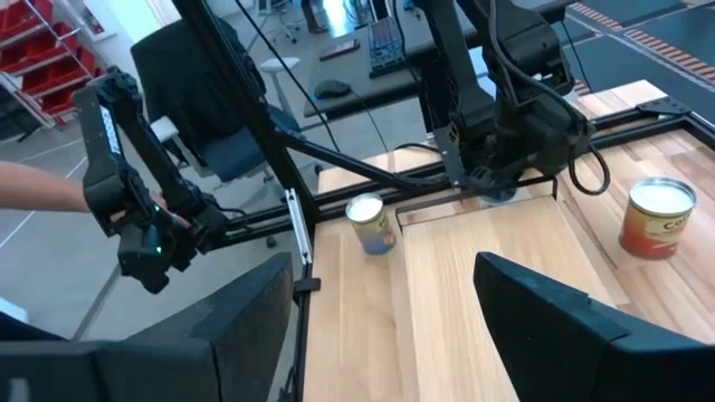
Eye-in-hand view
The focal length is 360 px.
What distance separates pixel x=555, y=270 from the camera?
39 cm
Where along the depth axis is pixel x=112, y=202, counting from the camera?
51 cm
How far off is pixel x=48, y=300 from whoever took this picture?
238 cm
What distance separates pixel x=390, y=325 from pixel x=112, y=202?
45 cm
How far into the scene is pixel x=580, y=329, counting from the camera?
7 cm
Which is the far one, pixel x=392, y=128 or pixel x=239, y=126?
pixel x=392, y=128
Estimate the distance from the camera to pixel x=390, y=325.
57 cm
Estimate the real-world distance between pixel x=392, y=128 and pixel x=239, y=126.
101 cm
